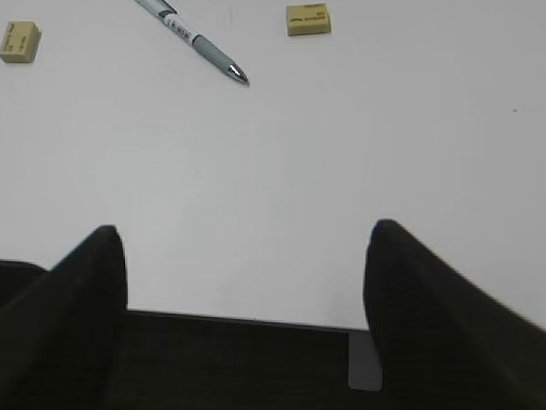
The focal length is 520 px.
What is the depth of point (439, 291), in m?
0.088
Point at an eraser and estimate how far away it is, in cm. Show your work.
Pixel: (310, 18)
Edge pixels: (286, 21), (329, 17)
Size in the image = √((329 - 286)² + (21 - 17)²) = 43 px
Physical size ≈ 3.3 cm
Distance from the camera = focal length · physical size / size in the image = 520 · 3.3 / 43 = 39.9 cm
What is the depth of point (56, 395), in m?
0.081
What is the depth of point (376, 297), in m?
0.112
